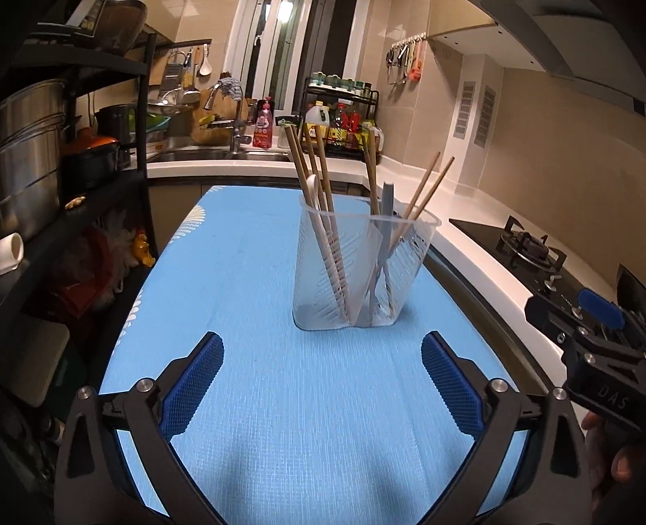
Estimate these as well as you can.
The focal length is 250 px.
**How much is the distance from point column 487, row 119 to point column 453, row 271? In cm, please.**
85

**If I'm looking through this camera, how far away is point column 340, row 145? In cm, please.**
117

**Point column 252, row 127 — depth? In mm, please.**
1138

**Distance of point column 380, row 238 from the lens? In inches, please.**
10

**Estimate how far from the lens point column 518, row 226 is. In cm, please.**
58

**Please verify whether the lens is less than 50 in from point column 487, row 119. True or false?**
true

